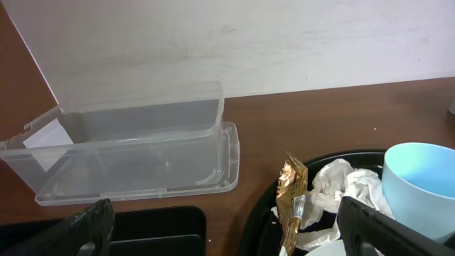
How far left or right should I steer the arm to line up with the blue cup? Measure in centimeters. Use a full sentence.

Measured left/right from the fingertips, the blue cup sits 20.3 cm to the right.

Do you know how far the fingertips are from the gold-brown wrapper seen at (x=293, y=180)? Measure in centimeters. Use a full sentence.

From the fingertips, the distance to the gold-brown wrapper seen at (x=293, y=180) comes to 20.5 cm.

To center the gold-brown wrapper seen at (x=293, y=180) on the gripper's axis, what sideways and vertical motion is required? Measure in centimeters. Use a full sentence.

The in-plane displacement from the gripper axis to the gold-brown wrapper seen at (x=293, y=180) amounts to 7.9 cm to the right and 10.9 cm down.

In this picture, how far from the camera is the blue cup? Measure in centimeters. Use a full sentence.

The blue cup is at a depth of 24.2 cm.

